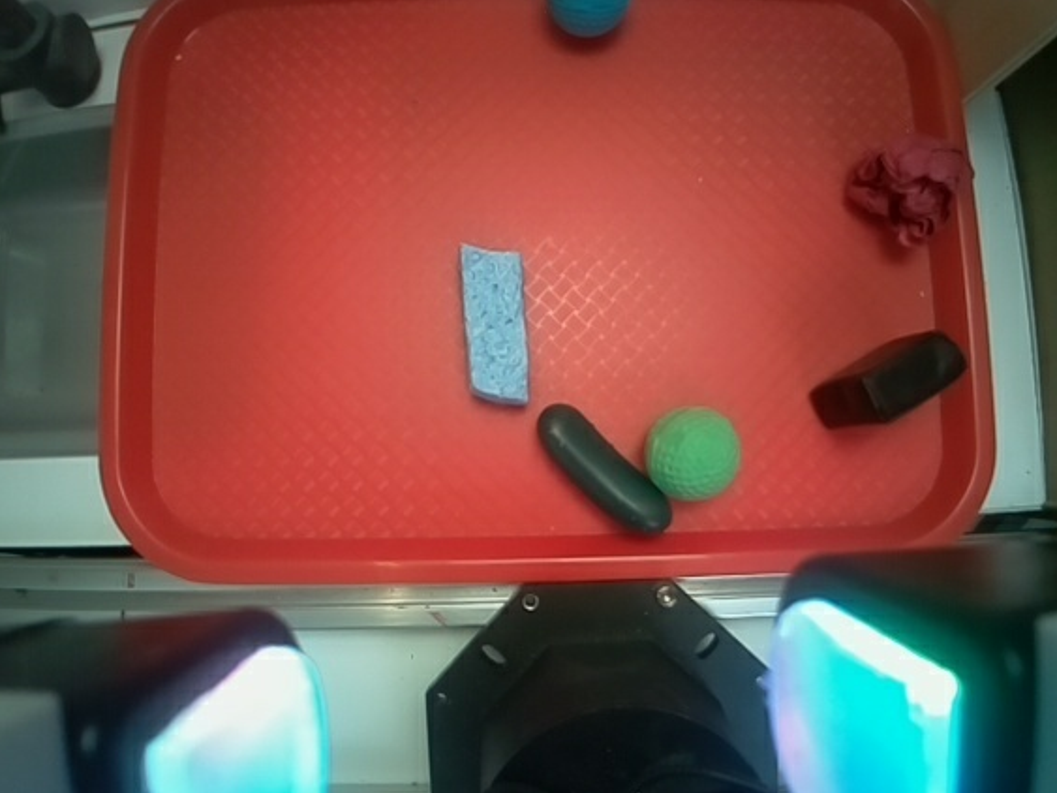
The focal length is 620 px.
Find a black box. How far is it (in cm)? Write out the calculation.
Location: (888, 378)
Opposite edges: (823, 422), (955, 343)
Size in pixels = √((955 − 823)² + (422 − 343)²) = 154 px
Real size ≈ 6.5 cm
Depth = focal length × real size ÷ size in pixels = 620 × 6.5 ÷ 154 = 26.2 cm
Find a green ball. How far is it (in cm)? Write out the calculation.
Location: (695, 455)
Opposite edges: (646, 455), (740, 455)
Size in pixels = 740 − 646 = 94 px
Real size ≈ 4.0 cm
Depth = focal length × real size ÷ size in pixels = 620 × 4.0 ÷ 94 = 26.4 cm
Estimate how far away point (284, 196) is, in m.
0.295
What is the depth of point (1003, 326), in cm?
30.8
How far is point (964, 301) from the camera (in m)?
0.289
